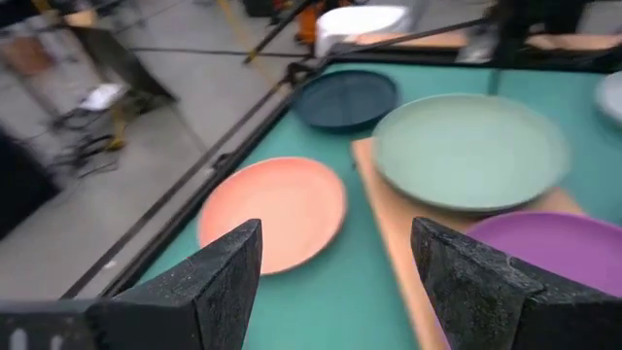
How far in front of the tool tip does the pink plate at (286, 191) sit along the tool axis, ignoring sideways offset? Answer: 32.5 centimetres
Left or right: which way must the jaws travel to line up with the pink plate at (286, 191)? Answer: left
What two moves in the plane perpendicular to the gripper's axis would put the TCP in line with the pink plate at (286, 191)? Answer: left 5.1 centimetres / down 11.8 centimetres
